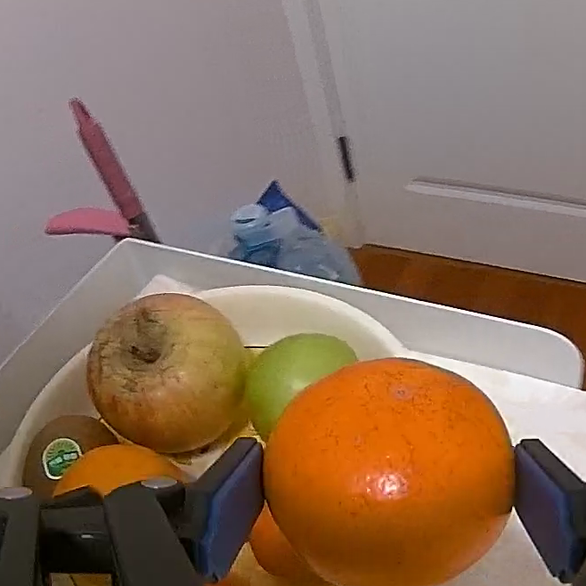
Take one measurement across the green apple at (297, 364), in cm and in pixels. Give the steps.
True size ≈ 4.7 cm
Opposite edges: (247, 408), (332, 335)
Size in pixels = √((332 - 247)² + (408 - 335)²) = 112 px
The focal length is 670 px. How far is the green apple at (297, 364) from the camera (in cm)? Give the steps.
Distance = focal length · true size / size in pixels = 670 · 4.7 / 112 = 28.1 cm
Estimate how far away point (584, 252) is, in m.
1.33
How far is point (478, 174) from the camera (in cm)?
130.7
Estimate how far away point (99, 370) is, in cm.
26.5
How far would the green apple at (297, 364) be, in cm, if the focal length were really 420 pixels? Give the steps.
Distance = focal length · true size / size in pixels = 420 · 4.7 / 112 = 17.6 cm
